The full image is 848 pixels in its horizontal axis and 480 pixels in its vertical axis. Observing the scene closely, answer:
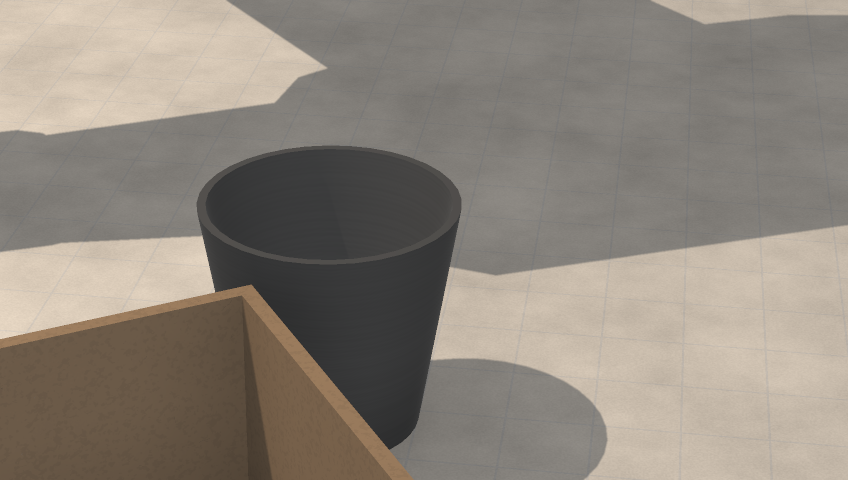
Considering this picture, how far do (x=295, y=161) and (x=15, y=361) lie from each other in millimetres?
142

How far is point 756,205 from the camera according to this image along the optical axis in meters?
0.826

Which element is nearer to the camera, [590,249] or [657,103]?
[590,249]

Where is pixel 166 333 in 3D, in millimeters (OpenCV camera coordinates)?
(-80, 29, 591)

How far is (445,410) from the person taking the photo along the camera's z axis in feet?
2.225

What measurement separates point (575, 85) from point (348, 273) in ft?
1.193

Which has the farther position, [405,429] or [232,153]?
[232,153]

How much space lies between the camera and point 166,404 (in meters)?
0.602

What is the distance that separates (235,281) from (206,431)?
1.93 inches

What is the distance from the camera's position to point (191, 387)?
0.604 metres

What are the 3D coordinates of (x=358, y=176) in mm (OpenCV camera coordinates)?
(-23, -22, 675)

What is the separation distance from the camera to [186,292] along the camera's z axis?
751 millimetres

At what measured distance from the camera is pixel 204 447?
0.616 metres

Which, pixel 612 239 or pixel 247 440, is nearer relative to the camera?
pixel 247 440

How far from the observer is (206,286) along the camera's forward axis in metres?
0.755

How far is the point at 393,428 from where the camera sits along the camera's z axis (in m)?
0.651

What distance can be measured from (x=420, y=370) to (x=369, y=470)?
4.95 inches
